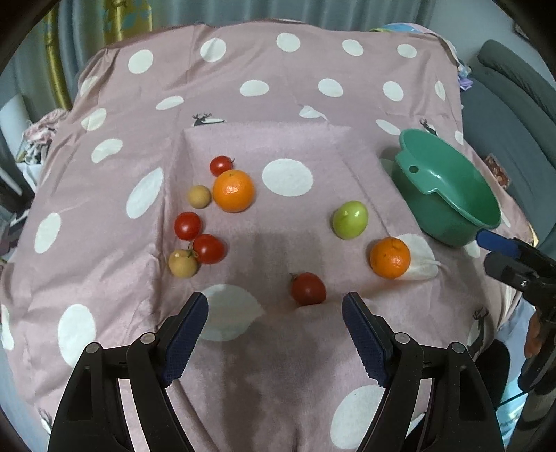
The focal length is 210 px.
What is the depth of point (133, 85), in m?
0.344
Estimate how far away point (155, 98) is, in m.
0.380
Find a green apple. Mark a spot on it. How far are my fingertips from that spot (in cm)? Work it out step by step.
Where the fingertips would meet: at (276, 293), depth ≈ 13.1 cm
Green apple: at (350, 220), depth ≈ 20.2 cm
Ahead = object depth - fingertip depth = 20.2 - 13.1 = 7.1 cm
Right of the fingertips ≈ 7.3 cm
Down from the fingertips ≈ -5.1 cm
Total distance = sqrt(ahead^2 + right^2 + down^2) = sqrt(7.1^2 + 7.3^2 + (-5.1)^2) = 11.4 cm
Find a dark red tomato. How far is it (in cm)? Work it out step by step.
Pixel: (209, 248)
Edges: (203, 234), (215, 263)
Size in the image = sqrt((215 - 203)^2 + (263 - 234)^2) = 31 px
Actual size ≈ 2.9 cm
Distance = focal length * actual size / size in the image = 210 * 2.9 / 31 = 19.6 cm
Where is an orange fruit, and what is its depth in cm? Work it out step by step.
Pixel: (232, 188)
Edges: (218, 175), (249, 206)
Size in the image = sqrt((249 - 218)^2 + (206 - 175)^2) = 44 px
Actual size ≈ 4.6 cm
Distance = focal length * actual size / size in the image = 210 * 4.6 / 44 = 22.0 cm
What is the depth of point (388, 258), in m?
0.186
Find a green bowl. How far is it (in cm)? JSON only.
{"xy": [450, 201], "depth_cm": 17.6}
